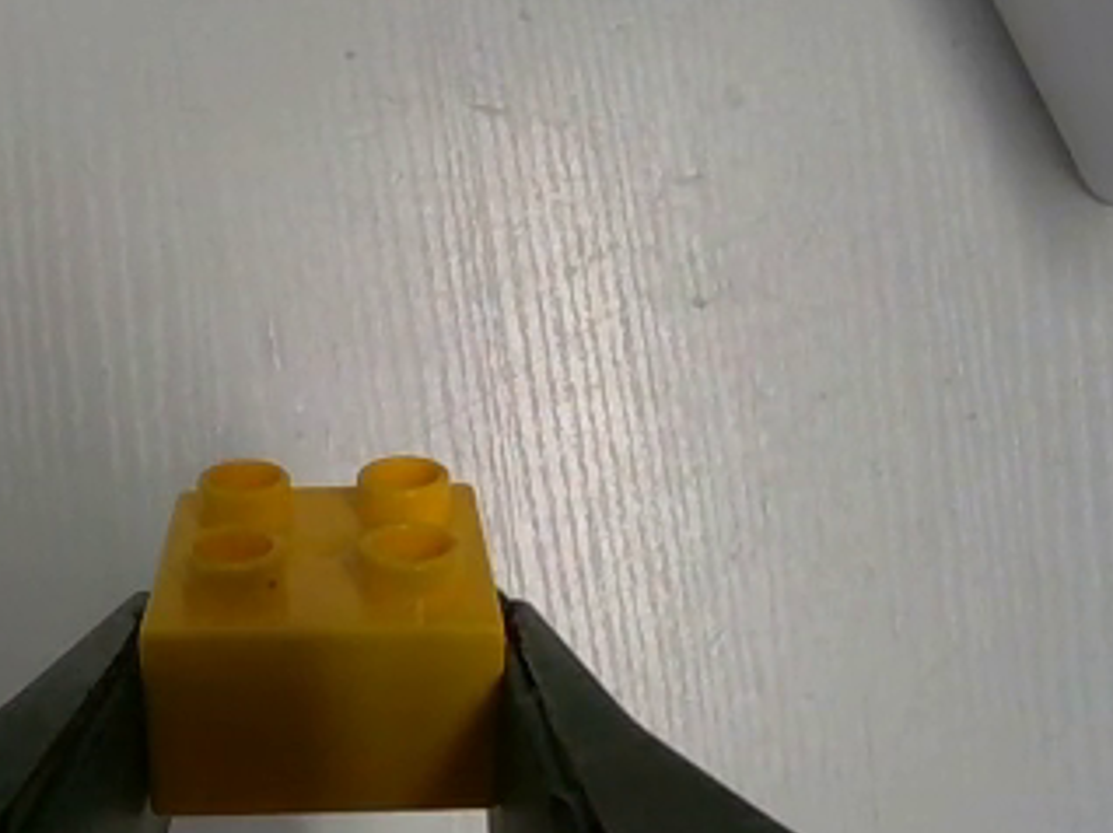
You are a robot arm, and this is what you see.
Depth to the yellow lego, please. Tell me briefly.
Roughly 119mm.

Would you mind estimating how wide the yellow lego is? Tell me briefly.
About 31mm, judging by the image.

